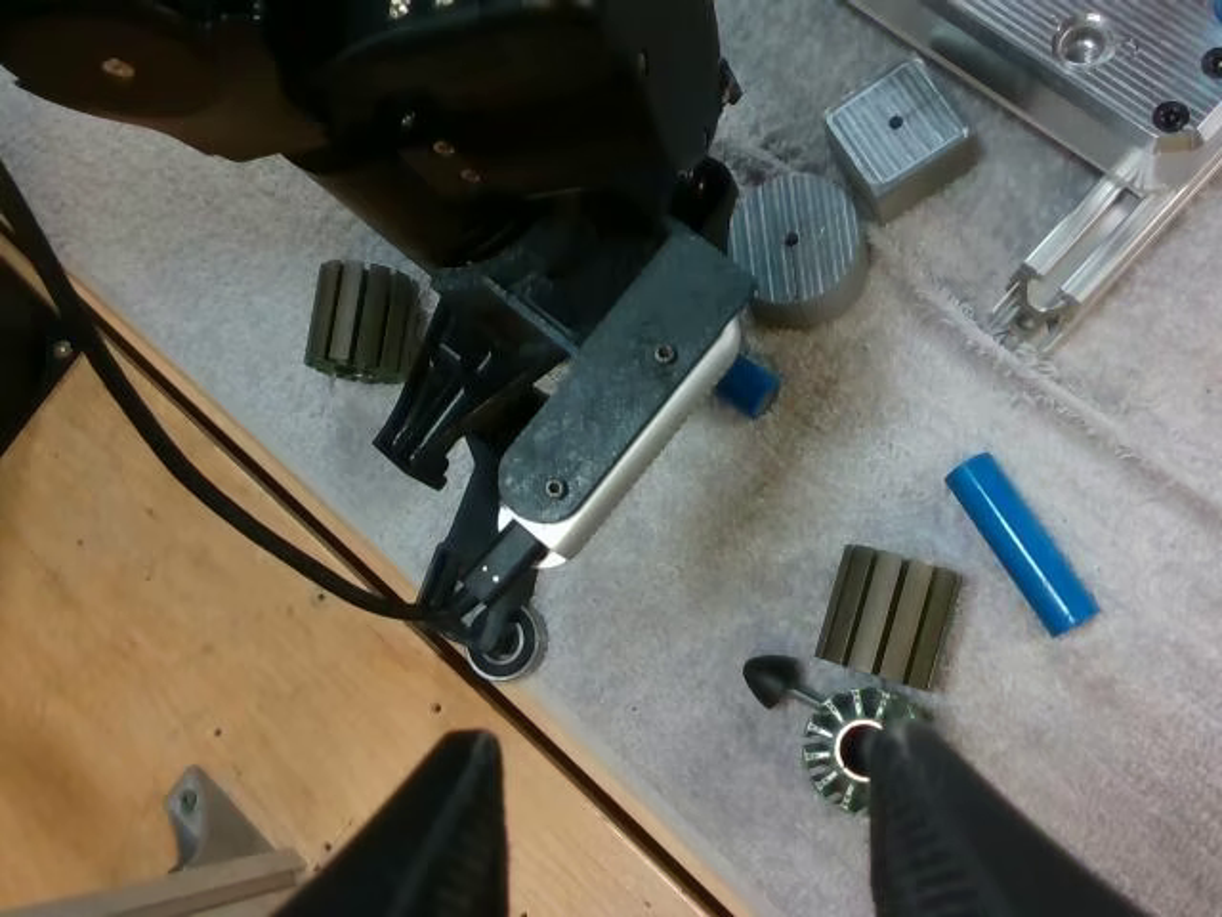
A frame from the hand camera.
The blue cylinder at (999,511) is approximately 1.7 cm in width.
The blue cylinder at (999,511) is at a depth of 39.5 cm.
